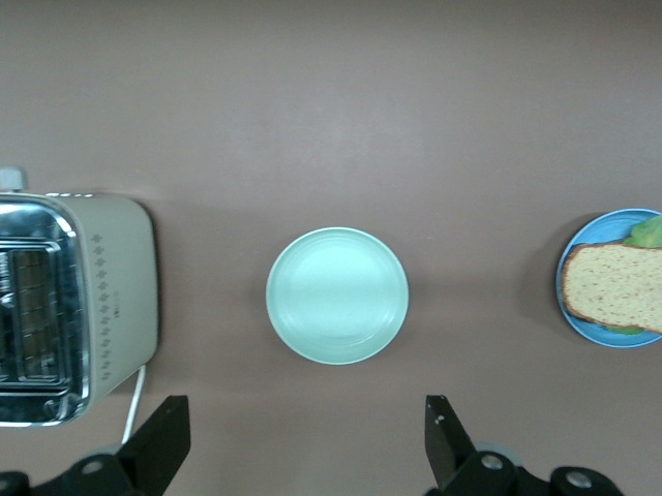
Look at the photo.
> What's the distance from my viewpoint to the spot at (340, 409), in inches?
about 24.1 in
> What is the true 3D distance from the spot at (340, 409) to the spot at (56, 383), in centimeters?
about 37.4 cm
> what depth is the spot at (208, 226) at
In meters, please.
about 0.577 m
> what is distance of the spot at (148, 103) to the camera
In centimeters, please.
about 55.5 cm
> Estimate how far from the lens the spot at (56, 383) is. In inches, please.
about 16.8 in
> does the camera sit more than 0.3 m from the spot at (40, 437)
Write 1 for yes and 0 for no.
1
